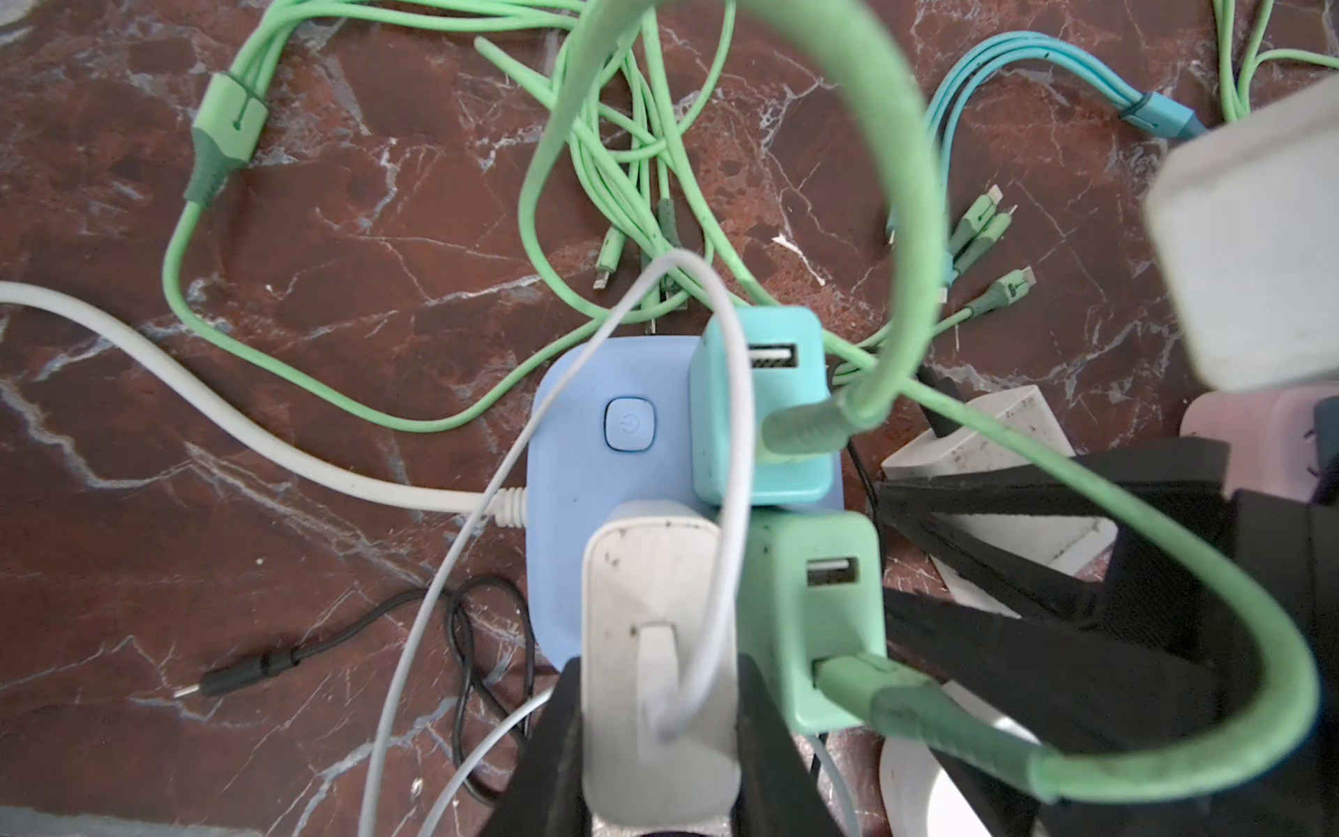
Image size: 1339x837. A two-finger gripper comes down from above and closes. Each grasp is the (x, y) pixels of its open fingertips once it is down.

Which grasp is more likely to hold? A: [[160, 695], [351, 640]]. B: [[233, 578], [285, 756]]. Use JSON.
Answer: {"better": "B", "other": "slips"}

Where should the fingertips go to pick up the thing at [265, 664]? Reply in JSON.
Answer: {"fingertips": [[259, 587], [301, 728]]}

